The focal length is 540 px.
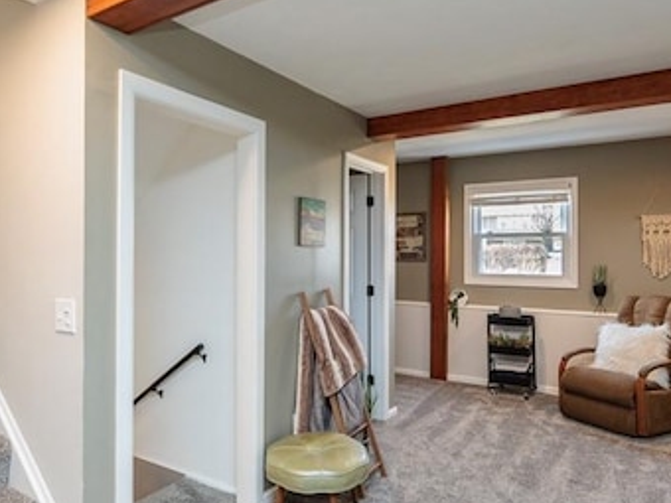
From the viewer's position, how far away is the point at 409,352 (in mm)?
6212

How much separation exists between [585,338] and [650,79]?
9.46 feet

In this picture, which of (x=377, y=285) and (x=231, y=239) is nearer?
(x=231, y=239)

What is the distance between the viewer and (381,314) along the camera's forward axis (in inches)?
182

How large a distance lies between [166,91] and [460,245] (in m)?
4.27

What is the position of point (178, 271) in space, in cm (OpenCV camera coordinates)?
(-100, 12, 337)

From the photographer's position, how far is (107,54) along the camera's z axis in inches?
83.2

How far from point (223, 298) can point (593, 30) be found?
233 centimetres

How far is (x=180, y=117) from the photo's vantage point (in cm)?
260

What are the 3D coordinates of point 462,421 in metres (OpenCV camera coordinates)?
(1.02, 1.40, 4.57)

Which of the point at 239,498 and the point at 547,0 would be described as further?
the point at 239,498

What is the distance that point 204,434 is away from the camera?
130 inches

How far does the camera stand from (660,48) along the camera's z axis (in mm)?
2910

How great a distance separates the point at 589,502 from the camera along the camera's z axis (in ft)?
10.3

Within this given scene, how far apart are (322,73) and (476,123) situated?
1.27 metres

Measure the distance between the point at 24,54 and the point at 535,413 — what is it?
181 inches

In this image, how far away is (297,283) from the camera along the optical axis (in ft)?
10.9

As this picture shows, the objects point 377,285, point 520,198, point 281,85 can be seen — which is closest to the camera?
point 281,85

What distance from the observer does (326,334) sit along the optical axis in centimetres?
328

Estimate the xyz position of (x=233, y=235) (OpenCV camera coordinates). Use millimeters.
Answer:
(-597, -91, 3092)

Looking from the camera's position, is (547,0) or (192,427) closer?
(547,0)

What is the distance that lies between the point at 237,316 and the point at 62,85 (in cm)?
146

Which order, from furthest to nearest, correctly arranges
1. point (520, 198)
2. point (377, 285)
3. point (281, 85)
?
1. point (520, 198)
2. point (377, 285)
3. point (281, 85)
